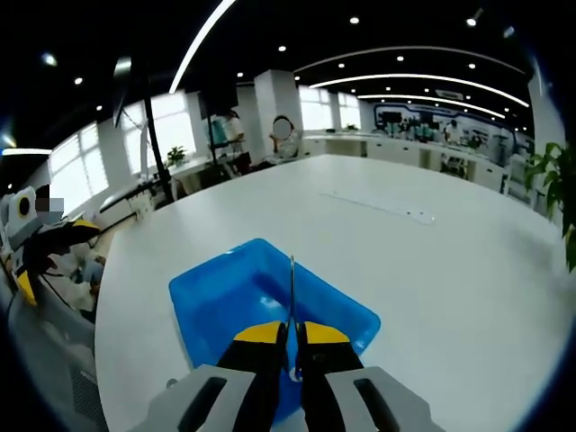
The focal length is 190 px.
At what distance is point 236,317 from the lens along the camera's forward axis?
183 millimetres

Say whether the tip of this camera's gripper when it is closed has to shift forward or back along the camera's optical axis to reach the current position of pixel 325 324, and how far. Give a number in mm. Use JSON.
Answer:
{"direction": "forward", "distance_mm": 33}

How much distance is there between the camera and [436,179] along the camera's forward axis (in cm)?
55.0

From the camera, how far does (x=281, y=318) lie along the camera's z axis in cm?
18.0

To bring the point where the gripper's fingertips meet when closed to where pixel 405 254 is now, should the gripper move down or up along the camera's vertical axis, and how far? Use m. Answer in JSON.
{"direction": "up", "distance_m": 0.028}

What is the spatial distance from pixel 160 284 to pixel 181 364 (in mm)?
148

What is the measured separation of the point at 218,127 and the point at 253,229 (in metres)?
1.656

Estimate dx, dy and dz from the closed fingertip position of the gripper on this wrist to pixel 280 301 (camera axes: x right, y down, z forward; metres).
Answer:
(-0.015, 0.016, 0.073)

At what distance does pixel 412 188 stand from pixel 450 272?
366 millimetres

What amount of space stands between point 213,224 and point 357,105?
7.118 m

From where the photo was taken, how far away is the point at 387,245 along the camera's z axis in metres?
0.266

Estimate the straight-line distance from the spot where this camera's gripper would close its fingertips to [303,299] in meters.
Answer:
0.050

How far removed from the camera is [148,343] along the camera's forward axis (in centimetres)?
14.7

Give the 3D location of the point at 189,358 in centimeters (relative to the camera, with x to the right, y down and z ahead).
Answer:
(-10.1, 12.8, 13.9)

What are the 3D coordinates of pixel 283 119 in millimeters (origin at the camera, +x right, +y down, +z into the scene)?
(-80, -1232, 1828)

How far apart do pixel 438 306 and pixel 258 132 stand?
490.2 cm

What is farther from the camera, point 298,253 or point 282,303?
point 298,253

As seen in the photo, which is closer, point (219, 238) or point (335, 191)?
point (219, 238)

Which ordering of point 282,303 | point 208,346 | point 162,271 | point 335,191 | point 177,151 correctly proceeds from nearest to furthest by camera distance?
1. point 208,346
2. point 282,303
3. point 162,271
4. point 335,191
5. point 177,151

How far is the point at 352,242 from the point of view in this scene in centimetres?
28.4

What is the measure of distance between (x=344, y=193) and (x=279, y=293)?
13.61 inches

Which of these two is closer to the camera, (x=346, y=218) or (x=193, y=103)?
(x=346, y=218)

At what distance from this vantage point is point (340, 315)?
0.136m

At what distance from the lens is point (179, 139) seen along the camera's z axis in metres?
3.286

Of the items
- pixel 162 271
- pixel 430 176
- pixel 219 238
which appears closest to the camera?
pixel 162 271

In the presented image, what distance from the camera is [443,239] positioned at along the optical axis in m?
0.251

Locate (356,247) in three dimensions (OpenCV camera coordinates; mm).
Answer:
(99, 25, 271)
